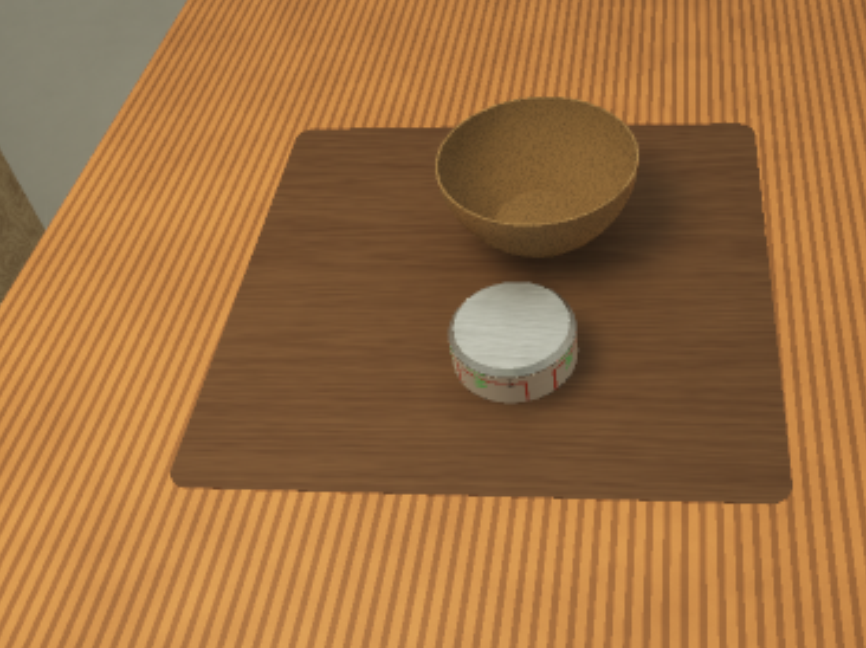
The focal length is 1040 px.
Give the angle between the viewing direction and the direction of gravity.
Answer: 43°
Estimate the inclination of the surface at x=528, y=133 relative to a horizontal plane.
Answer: 65°
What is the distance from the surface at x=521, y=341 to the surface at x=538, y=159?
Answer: 8.0 inches
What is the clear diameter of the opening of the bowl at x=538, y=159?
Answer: 5.7 inches
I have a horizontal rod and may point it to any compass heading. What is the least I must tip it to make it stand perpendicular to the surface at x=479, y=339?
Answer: 90°
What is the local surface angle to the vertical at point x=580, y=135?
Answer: 24°
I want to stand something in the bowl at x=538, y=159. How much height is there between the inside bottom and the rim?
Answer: 2.5 inches
